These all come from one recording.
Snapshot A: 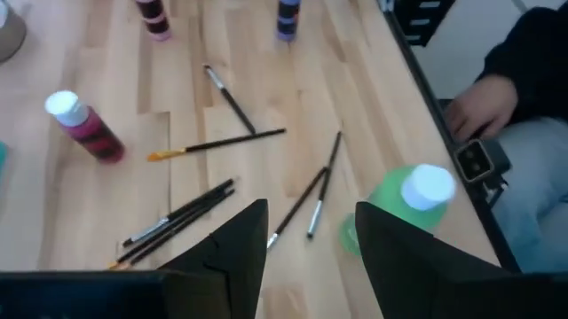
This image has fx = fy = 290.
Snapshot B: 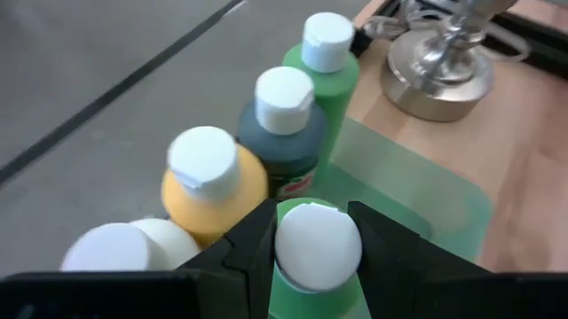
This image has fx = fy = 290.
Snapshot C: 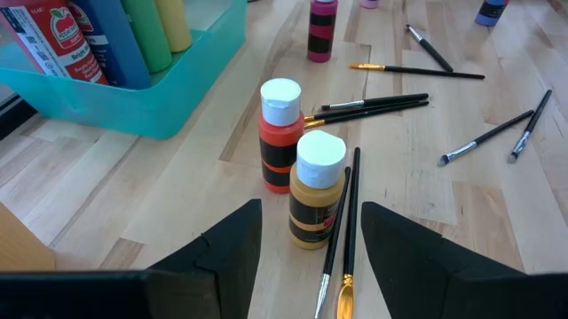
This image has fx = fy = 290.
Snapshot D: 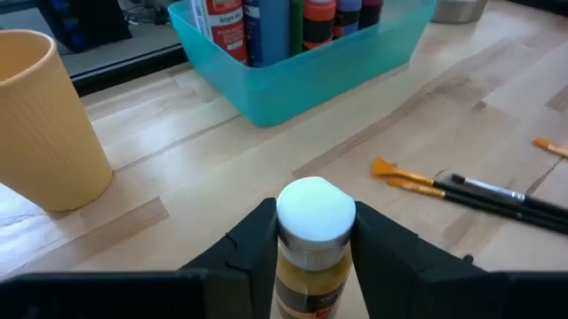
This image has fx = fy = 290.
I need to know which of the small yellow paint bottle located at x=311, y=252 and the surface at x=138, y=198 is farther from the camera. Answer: the surface at x=138, y=198
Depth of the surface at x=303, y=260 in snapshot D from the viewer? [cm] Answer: 10.0 centimetres
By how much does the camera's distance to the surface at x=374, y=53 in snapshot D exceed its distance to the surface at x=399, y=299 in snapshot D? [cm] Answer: 24.3 centimetres
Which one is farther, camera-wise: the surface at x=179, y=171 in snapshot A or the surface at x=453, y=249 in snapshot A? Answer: the surface at x=179, y=171 in snapshot A
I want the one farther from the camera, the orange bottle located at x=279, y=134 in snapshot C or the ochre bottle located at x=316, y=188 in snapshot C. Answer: the orange bottle
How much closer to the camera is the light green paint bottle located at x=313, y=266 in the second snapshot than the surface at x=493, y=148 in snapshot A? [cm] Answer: 24.8 centimetres
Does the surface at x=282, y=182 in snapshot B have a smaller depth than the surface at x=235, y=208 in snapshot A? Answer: yes
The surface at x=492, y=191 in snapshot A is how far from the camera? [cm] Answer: 34.2 centimetres
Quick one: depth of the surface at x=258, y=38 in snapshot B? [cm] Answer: 170.6 centimetres
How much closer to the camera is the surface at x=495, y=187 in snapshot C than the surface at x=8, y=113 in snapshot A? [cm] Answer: 11.0 centimetres
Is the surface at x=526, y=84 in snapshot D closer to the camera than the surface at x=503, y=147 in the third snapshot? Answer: no
